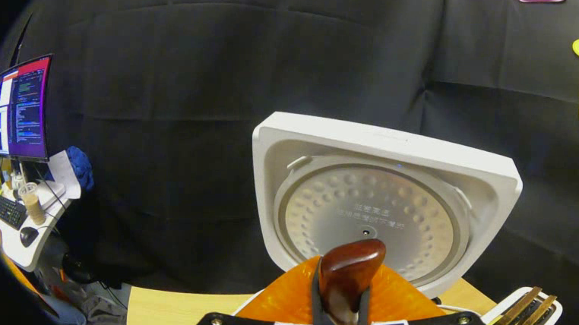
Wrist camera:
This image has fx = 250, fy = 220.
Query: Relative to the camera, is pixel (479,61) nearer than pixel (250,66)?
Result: Yes
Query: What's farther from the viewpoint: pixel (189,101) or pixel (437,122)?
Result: Pixel (189,101)
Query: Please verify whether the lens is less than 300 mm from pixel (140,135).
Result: No
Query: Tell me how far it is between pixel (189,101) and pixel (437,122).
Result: ~670 mm
